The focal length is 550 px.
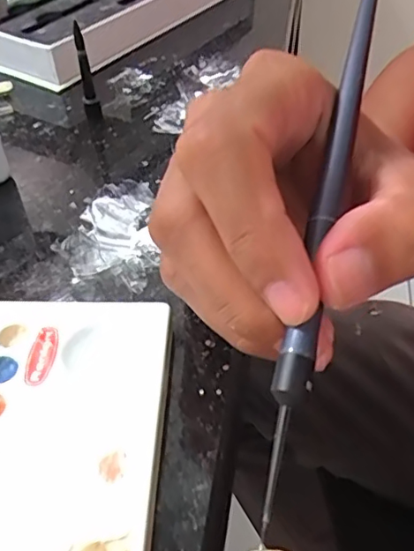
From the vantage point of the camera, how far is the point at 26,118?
0.306m

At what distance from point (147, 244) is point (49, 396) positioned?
8.2 cm

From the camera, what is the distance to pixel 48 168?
269 millimetres

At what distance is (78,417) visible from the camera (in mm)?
159

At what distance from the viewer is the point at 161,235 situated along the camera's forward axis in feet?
0.457

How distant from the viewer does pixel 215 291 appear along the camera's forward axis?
0.448 feet

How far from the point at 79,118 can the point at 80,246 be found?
106 mm

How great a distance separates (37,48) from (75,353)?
8.26 inches

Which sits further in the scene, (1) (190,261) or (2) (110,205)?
(2) (110,205)

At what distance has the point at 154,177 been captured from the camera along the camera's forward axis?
259 millimetres

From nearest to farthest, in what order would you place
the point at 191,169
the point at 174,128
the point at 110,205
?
the point at 191,169
the point at 110,205
the point at 174,128

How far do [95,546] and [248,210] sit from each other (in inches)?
3.48

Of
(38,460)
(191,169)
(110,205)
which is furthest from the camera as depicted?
(110,205)

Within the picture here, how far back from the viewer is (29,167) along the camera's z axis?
10.67 inches

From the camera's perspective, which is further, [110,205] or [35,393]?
[110,205]

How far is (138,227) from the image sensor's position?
236 millimetres

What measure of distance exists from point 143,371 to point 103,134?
16.3 cm

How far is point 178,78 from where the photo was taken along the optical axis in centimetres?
33.2

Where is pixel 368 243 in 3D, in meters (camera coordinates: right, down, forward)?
(0.038, -0.007, 0.130)

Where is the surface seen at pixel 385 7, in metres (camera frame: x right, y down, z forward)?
(0.305, -0.459, 0.976)

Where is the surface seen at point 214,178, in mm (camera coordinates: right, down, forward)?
(2, -22, 125)

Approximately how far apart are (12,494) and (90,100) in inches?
8.48
